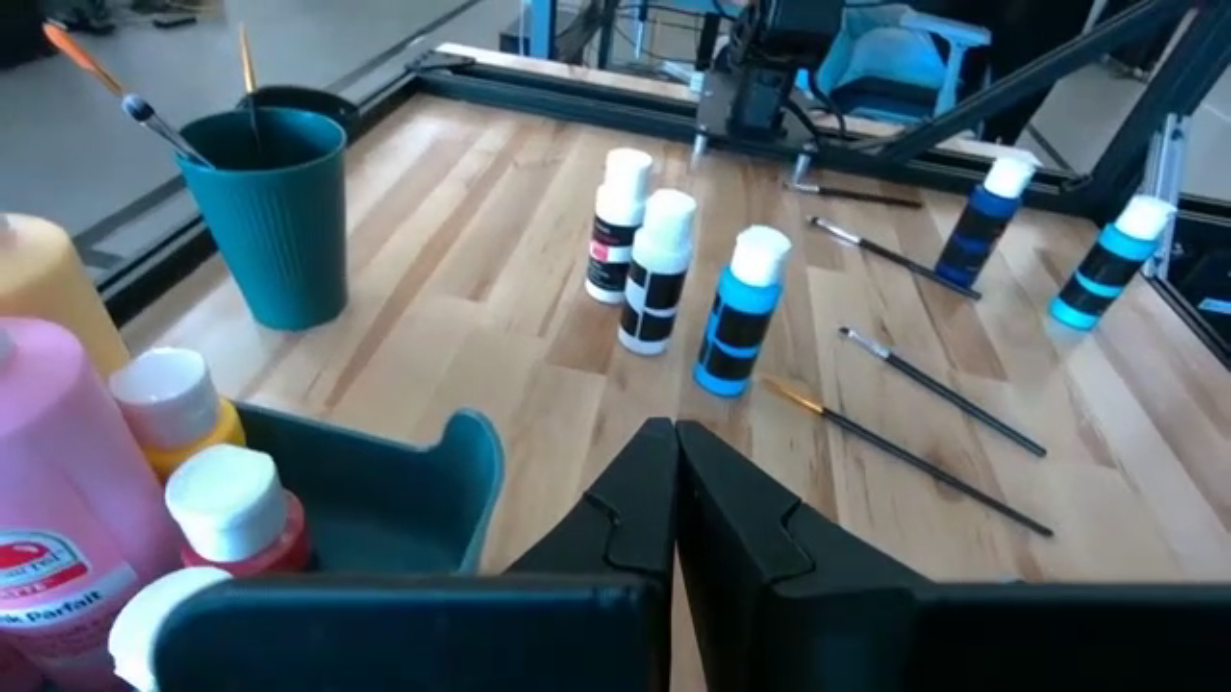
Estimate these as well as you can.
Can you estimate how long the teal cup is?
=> 4.8 in
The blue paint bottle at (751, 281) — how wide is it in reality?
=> 1.3 in
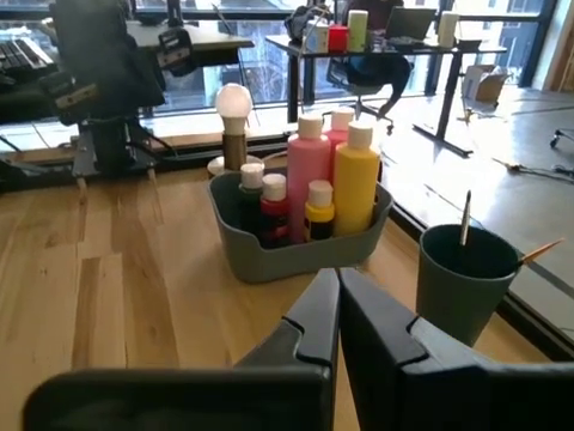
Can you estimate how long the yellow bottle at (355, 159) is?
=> 5.0 in
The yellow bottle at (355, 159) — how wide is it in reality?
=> 1.9 in
